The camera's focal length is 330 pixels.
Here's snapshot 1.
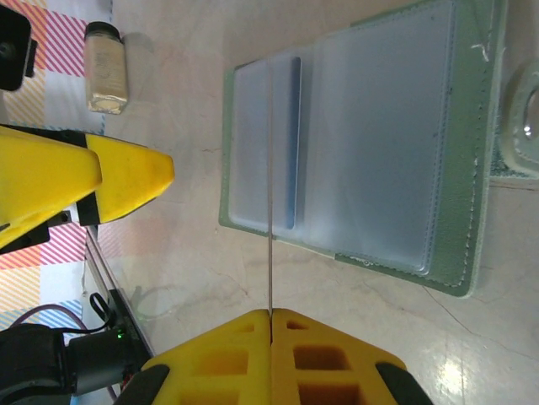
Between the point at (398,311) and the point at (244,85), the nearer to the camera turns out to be the point at (398,311).
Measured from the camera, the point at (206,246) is 0.259 m away.
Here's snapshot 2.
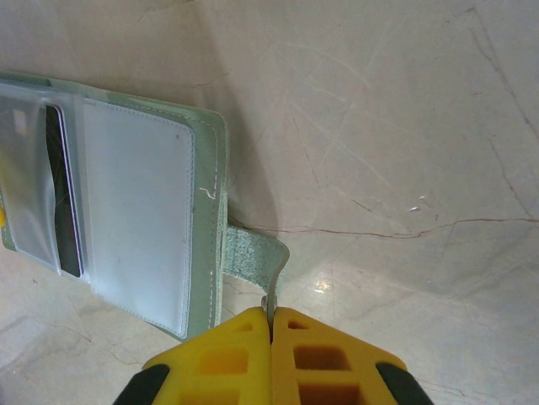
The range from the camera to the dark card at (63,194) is 0.143 m.
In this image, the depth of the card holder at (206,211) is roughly 0.113 m.
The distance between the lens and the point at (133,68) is 0.128 m.
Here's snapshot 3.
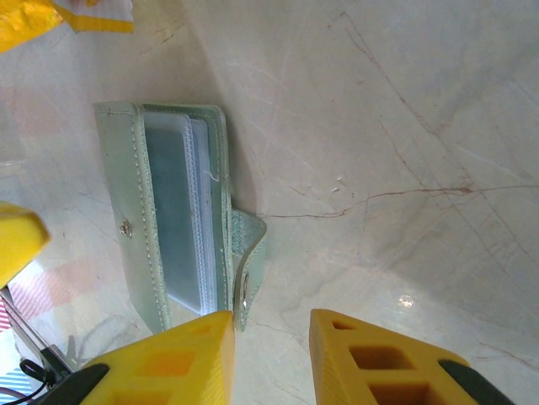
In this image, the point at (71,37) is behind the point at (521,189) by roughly 0.113 m.
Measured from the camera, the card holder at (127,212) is 0.136 m away.
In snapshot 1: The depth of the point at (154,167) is 0.201 m.
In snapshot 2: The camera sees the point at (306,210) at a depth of 0.112 m.
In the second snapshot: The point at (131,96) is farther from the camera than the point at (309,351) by 0.055 m.
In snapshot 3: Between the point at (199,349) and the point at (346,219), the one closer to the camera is the point at (199,349).
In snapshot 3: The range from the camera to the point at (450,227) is 0.089 m.
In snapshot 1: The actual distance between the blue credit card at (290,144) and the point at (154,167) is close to 0.087 m.
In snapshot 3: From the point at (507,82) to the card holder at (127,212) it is 0.131 m.
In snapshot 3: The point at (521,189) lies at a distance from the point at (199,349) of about 0.082 m.
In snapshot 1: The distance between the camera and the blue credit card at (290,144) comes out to 0.167 m.
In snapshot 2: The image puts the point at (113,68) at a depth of 0.132 m.
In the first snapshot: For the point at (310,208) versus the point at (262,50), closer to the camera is the point at (310,208).
